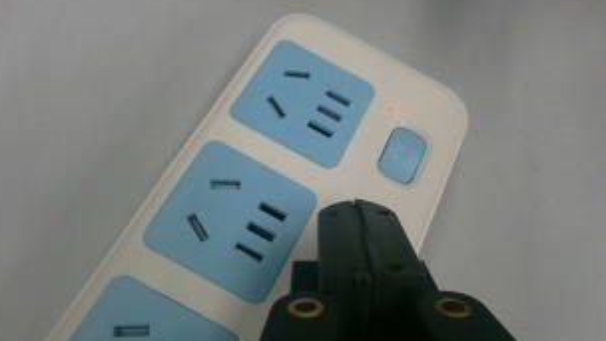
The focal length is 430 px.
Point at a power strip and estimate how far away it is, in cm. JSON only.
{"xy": [331, 126], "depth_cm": 12.6}
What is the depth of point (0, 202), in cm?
13.1
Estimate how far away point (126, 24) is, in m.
0.16
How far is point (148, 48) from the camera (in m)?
0.16
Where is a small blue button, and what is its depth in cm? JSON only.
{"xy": [401, 154], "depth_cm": 12.8}
